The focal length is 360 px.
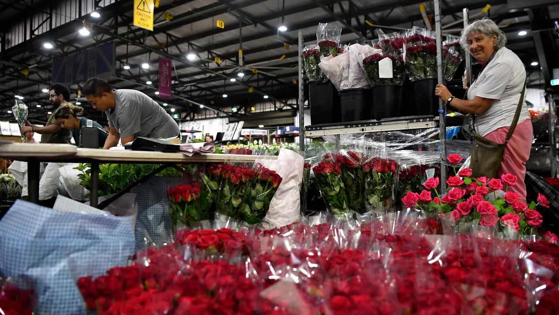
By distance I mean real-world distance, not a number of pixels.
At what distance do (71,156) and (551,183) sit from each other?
3.77 metres

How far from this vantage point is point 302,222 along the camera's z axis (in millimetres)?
1557

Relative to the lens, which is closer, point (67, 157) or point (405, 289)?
point (405, 289)

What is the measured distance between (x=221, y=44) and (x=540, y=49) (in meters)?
8.54

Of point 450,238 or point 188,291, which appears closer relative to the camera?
point 188,291

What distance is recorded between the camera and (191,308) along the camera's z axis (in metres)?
0.63

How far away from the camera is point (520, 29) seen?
8.46m

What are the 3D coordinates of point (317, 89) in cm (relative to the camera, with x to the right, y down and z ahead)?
(29, -52, 274)

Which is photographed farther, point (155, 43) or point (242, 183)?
point (155, 43)

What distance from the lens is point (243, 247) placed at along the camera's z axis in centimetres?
102

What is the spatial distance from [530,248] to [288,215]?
105cm

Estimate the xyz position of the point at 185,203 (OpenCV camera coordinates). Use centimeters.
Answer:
(-40, 20, 154)

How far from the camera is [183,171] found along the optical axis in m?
2.06

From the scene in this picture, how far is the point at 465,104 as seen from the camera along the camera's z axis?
2.24 metres

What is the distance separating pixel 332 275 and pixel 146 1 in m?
6.70

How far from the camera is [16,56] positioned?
13.2 metres

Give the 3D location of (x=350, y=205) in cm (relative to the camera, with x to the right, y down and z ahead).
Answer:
(43, 29, 216)

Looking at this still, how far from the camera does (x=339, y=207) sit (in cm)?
213

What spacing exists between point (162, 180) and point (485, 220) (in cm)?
161

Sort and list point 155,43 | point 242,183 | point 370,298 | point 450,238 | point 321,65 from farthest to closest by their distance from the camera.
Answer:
point 155,43 > point 321,65 > point 242,183 > point 450,238 > point 370,298

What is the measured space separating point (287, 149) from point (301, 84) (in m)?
1.18

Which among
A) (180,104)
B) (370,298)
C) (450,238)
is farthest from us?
(180,104)

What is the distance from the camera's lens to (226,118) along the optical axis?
21.5 m
